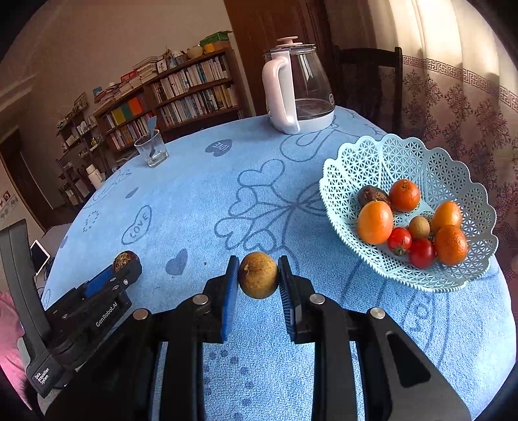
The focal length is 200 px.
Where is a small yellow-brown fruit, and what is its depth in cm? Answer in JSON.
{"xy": [258, 275], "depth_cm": 10.5}
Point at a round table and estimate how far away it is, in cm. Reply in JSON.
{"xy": [201, 201], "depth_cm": 29.3}
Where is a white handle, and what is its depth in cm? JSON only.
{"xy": [274, 93], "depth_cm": 28.8}
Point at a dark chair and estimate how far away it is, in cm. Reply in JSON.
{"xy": [365, 84], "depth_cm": 79.7}
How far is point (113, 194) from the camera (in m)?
0.40
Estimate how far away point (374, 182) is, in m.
0.23
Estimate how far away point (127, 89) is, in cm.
131.2
